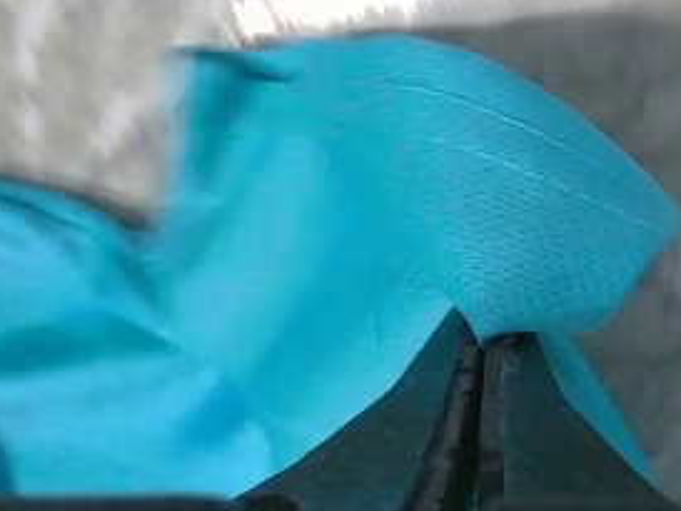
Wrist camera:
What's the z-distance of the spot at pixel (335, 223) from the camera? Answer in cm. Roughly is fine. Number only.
21
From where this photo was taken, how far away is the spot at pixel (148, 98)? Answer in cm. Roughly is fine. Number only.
25
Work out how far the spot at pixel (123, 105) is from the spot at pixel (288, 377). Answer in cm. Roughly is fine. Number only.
8
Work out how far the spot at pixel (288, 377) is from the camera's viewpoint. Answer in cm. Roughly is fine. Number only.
23
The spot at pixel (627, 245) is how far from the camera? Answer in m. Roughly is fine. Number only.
0.14
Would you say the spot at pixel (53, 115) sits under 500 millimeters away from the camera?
yep
